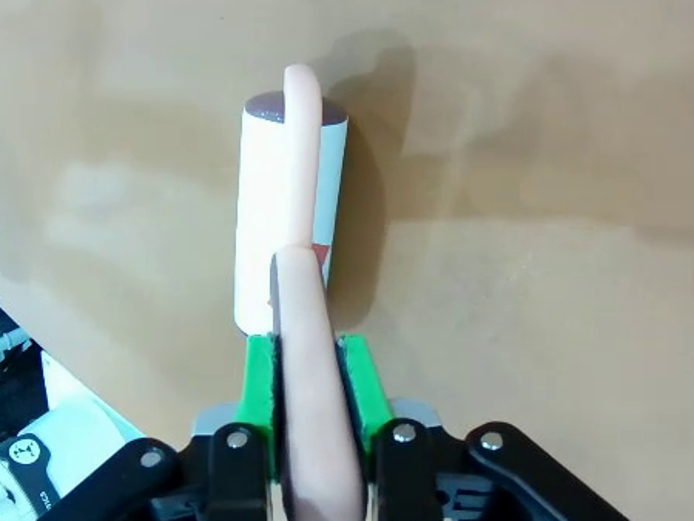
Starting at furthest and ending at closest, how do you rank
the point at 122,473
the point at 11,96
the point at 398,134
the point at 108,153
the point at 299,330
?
the point at 11,96 → the point at 108,153 → the point at 398,134 → the point at 299,330 → the point at 122,473

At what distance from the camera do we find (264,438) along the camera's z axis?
0.12 metres

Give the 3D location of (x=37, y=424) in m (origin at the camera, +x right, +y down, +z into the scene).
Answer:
(-0.356, 0.195, 0.562)

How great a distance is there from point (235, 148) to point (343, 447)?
18.6 centimetres

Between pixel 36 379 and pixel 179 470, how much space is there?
176.1cm

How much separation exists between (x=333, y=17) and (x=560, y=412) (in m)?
0.20

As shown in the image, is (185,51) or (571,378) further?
(185,51)

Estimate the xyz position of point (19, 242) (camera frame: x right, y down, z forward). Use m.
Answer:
(-0.290, -0.013, 0.438)

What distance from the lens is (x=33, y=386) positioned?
1.54 meters

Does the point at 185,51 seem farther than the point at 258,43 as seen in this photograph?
Yes

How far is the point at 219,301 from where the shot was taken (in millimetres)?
316

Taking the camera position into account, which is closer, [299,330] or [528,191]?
[299,330]

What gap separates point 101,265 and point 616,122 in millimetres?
337

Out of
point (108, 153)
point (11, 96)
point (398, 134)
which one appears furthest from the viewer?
point (11, 96)

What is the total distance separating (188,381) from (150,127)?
0.546 ft

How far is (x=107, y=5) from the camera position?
0.29m

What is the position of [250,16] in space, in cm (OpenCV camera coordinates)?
(-4.5, -11.5, 24.4)

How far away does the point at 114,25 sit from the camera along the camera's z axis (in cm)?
29.4

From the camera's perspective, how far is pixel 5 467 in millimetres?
493

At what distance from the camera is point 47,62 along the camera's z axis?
34.2cm

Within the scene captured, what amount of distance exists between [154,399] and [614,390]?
312 mm

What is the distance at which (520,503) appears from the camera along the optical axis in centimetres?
10.6

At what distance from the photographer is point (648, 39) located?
0.538ft
